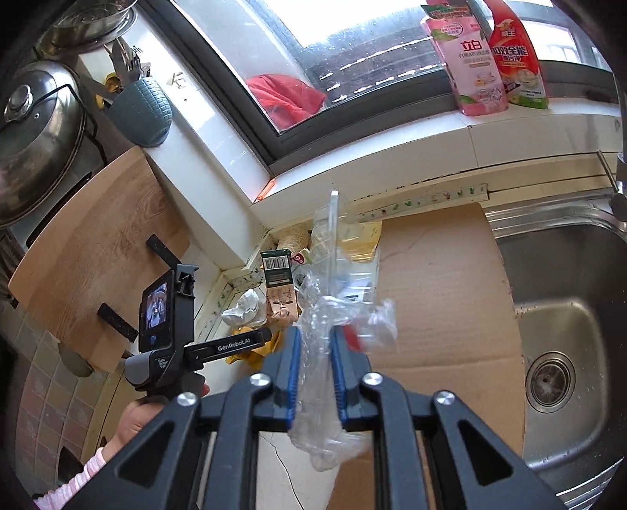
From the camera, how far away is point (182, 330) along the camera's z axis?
0.643 ft

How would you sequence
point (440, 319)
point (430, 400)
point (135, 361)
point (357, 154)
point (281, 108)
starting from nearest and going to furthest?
point (430, 400), point (135, 361), point (440, 319), point (357, 154), point (281, 108)

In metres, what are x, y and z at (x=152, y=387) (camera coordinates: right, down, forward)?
(-0.142, 0.104, 0.157)

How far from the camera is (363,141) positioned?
0.404 m

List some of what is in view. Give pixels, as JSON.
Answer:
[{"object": "crushed clear plastic container", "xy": [325, 314]}, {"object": "steel sink", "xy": [560, 353]}]

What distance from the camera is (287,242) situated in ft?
1.424

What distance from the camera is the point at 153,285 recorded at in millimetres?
232

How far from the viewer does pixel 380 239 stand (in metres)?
0.372

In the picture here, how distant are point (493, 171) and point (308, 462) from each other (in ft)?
1.523

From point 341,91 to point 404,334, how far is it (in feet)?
4.013

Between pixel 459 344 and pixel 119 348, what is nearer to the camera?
pixel 459 344

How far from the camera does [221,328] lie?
0.439 m

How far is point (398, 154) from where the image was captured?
1.075ft

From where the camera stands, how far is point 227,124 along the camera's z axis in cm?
44.3

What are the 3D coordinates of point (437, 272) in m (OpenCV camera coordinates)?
(0.147, 0.005, 0.261)

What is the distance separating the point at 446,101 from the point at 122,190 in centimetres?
56.8

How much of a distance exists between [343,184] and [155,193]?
0.329 m

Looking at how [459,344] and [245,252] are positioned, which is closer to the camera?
[459,344]
